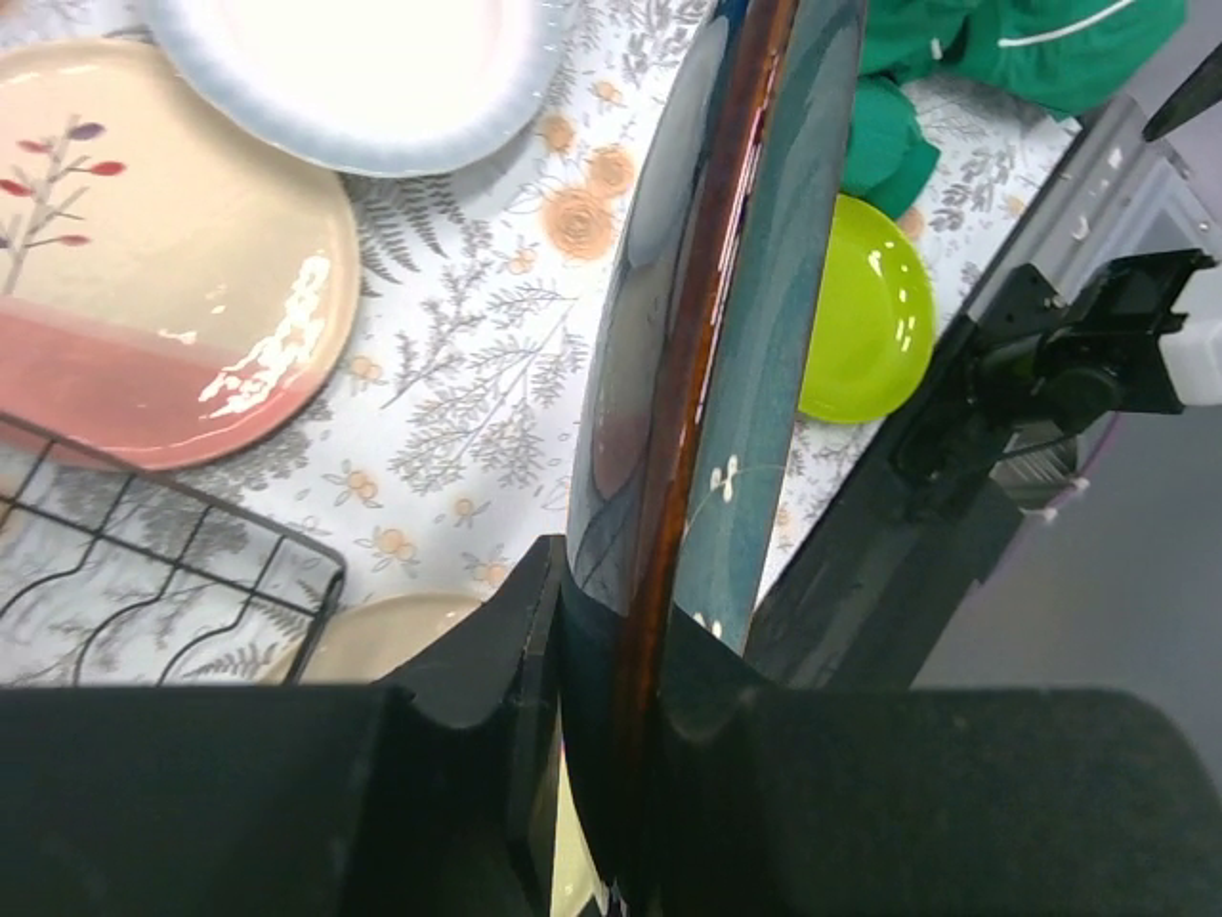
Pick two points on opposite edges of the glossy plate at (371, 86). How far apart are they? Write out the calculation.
Real size ≈ 17.3 cm
Edges: (195, 87), (547, 87)
Size in the image = 547 − 195 = 352 px
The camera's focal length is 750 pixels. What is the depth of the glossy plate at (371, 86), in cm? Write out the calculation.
Depth = focal length × real size / size in the image = 750 × 17.3 / 352 = 36.9 cm
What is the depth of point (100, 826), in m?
0.030
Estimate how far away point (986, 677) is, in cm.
51.7
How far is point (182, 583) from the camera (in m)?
0.363
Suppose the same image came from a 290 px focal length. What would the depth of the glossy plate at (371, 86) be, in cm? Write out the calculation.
Depth = focal length × real size / size in the image = 290 × 17.3 / 352 = 14.3 cm
